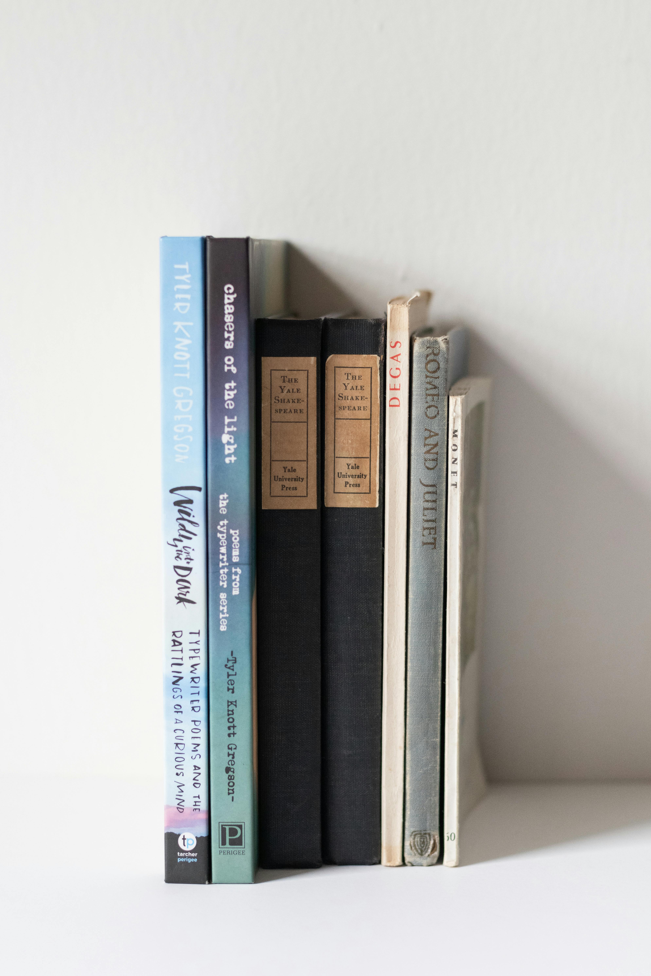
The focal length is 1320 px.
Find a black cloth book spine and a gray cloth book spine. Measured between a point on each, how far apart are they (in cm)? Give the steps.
Black cloth book spine: pixel (352, 635), depth ~ 39.8 cm
Gray cloth book spine: pixel (426, 587), depth ~ 39.1 cm
Offset across the image ~ 2.7 cm
Depth offset = 39.8 - 39.1 = 0.7 cm
Straight-line distance = sqrt(offset across the image**2 + depth offset**2) = sqrt(2.7**2 + 0.7**2) = 2.8 cm
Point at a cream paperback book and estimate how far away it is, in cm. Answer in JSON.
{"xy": [397, 568], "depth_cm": 39.2}
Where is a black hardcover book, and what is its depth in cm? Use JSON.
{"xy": [287, 592], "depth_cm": 39.5}
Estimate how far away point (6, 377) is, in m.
0.459
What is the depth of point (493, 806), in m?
0.448
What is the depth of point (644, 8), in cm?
43.0
